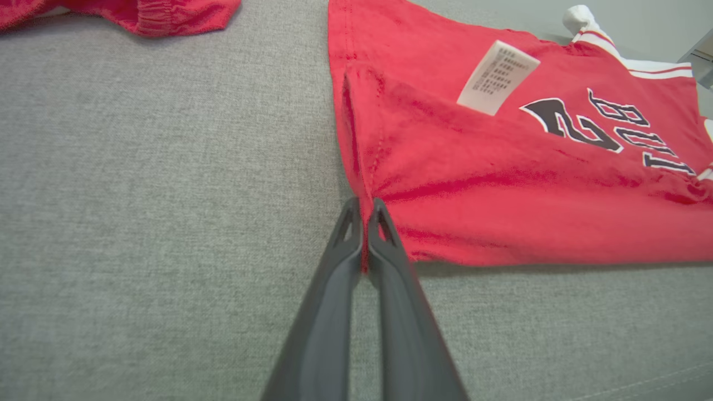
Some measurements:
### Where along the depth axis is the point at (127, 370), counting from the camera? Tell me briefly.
The camera is separated from the point at (127, 370) by 9.1 centimeters.

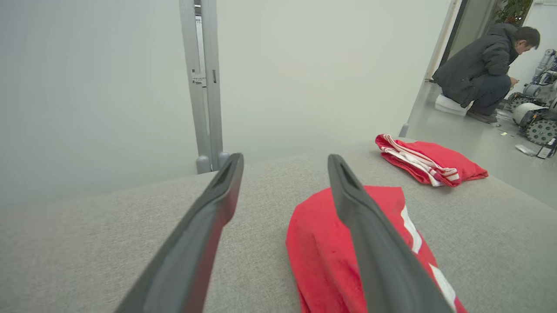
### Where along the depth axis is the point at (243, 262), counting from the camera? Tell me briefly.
The camera is separated from the point at (243, 262) by 23.7 centimeters.

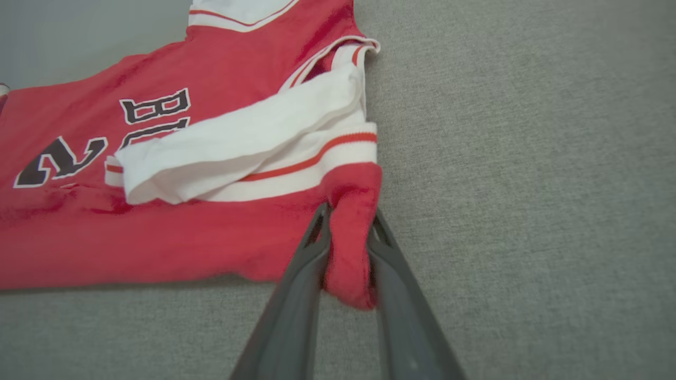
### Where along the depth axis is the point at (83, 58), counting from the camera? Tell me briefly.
The camera is separated from the point at (83, 58) by 37.4 centimeters.

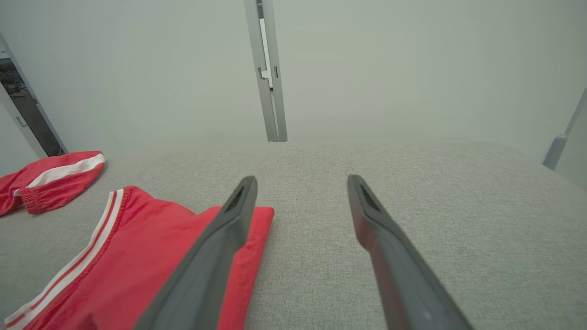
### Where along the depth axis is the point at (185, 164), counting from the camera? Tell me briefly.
The camera is separated from the point at (185, 164) by 45.8 centimeters.

